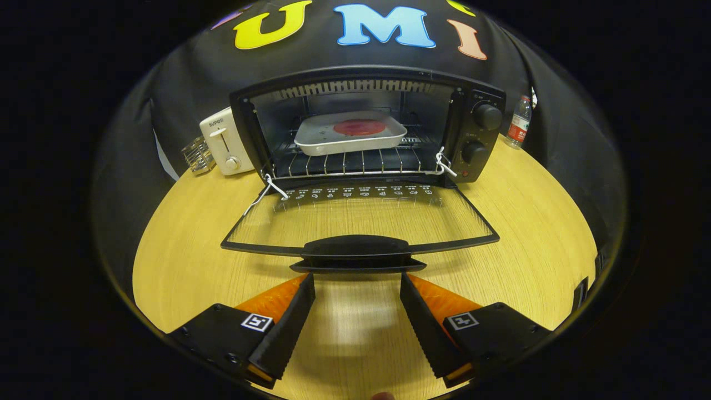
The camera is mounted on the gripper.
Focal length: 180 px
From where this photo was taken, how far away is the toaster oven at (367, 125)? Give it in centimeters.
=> 23.5 centimeters
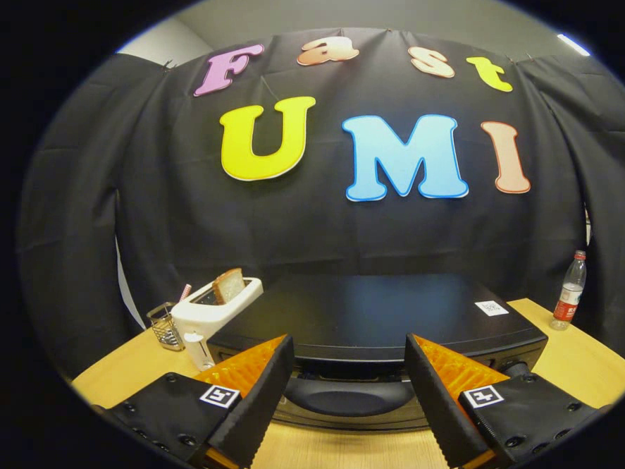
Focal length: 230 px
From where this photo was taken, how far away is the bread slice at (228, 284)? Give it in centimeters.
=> 41.7 centimeters
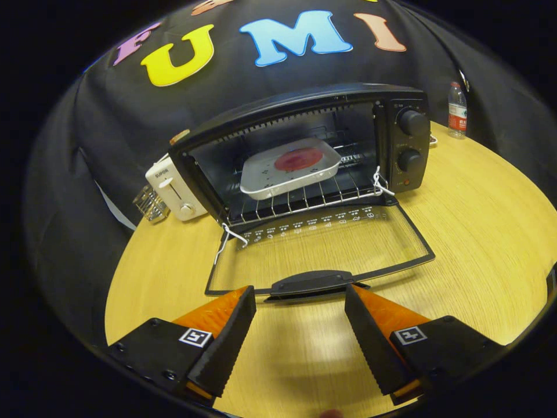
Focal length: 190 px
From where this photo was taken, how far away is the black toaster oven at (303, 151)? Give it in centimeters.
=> 28.7 centimeters
